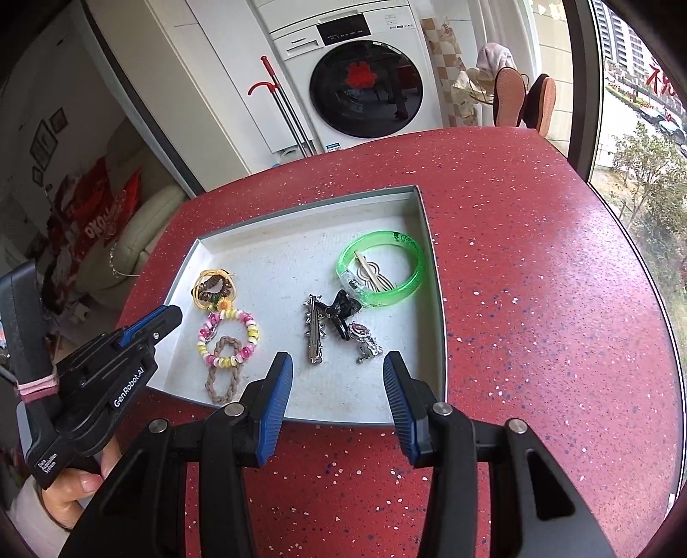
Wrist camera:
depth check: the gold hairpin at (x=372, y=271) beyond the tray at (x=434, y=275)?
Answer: Yes
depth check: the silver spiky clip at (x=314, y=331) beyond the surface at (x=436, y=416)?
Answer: Yes
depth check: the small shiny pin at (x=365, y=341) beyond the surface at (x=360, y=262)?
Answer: No
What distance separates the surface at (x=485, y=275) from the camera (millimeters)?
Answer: 196 millimeters
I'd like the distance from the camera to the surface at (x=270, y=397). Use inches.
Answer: 3.4 inches
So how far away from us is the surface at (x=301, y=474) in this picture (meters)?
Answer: 0.157 meters
